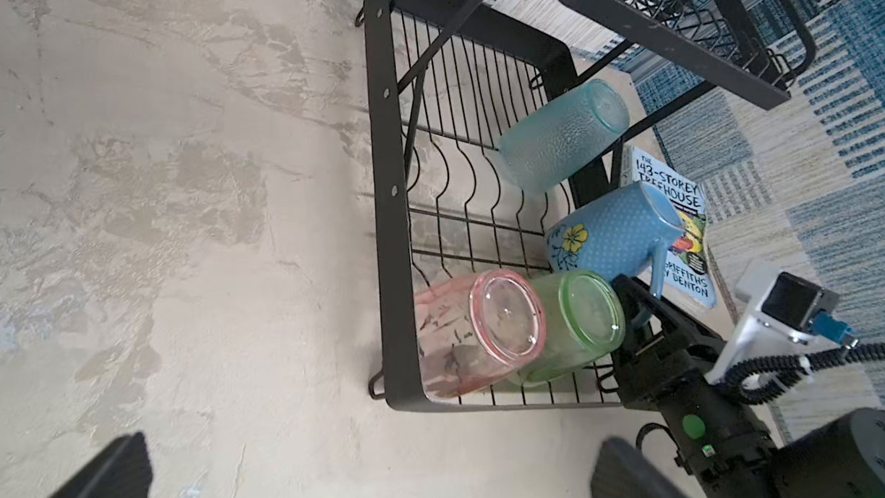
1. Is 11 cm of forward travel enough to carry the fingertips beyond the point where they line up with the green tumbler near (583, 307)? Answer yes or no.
no
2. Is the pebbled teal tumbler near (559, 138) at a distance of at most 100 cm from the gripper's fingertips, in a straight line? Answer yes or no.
yes
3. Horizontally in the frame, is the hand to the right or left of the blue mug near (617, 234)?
left
